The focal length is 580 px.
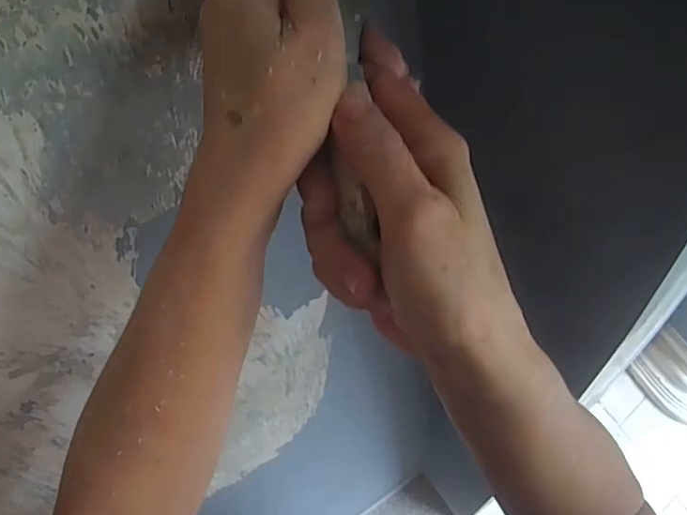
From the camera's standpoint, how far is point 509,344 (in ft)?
0.701

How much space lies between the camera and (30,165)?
229 millimetres

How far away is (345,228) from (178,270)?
6.5 centimetres

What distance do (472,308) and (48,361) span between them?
0.264m

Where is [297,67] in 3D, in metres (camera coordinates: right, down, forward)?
(-0.014, -0.064, 0.188)

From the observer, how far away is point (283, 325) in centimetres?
48.0

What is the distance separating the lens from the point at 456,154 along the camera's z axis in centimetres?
20.4

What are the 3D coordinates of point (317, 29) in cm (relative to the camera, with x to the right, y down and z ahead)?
(-0.7, -7.9, 19.1)

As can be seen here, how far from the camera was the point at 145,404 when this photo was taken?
0.225 meters

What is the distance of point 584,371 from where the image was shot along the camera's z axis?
1.580m

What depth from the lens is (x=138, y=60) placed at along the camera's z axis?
0.233 metres

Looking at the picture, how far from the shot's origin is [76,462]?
23.9 centimetres

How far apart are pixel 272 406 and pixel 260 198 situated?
1.356 feet

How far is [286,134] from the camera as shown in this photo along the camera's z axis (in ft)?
0.647

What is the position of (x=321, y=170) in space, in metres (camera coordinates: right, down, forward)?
(-0.008, -0.033, 0.217)
